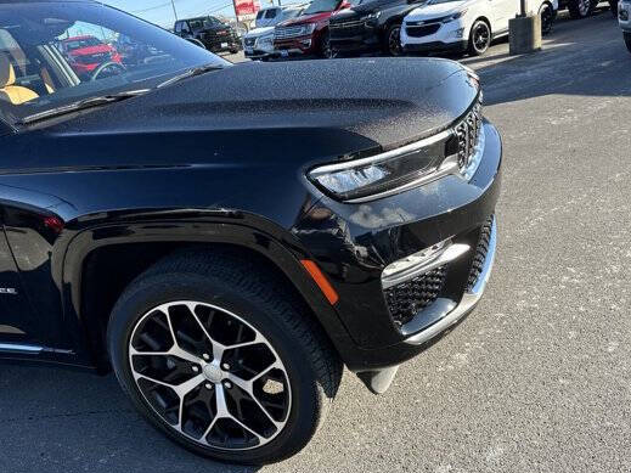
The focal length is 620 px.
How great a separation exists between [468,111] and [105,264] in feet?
5.23

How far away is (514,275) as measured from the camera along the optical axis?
3.60 metres

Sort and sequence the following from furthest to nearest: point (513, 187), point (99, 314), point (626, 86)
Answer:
point (626, 86) > point (513, 187) > point (99, 314)

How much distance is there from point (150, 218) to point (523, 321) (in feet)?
6.42

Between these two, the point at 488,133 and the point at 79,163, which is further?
the point at 488,133

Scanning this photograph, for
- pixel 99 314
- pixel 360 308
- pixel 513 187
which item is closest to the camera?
pixel 360 308

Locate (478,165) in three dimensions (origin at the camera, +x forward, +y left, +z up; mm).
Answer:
(2588, -682, 295)

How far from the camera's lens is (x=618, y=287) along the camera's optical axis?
3300 millimetres

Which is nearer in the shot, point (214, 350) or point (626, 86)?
point (214, 350)

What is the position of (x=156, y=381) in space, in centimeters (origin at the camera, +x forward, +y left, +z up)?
(250, 63, -58)

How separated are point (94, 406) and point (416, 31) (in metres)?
11.4

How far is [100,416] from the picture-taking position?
9.68 feet

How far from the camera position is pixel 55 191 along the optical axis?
2283 mm

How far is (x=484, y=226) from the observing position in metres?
2.56

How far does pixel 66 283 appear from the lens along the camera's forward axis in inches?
95.0

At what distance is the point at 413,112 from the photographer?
2.28 meters

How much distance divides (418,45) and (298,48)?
4.82 m

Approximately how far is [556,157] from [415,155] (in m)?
3.84

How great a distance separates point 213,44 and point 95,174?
27400mm

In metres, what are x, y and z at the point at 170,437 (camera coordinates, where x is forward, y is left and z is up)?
(2.60, 0.60, -0.83)

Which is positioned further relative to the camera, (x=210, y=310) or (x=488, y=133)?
(x=488, y=133)

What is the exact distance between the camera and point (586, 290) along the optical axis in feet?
10.9

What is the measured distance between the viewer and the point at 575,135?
6063 millimetres
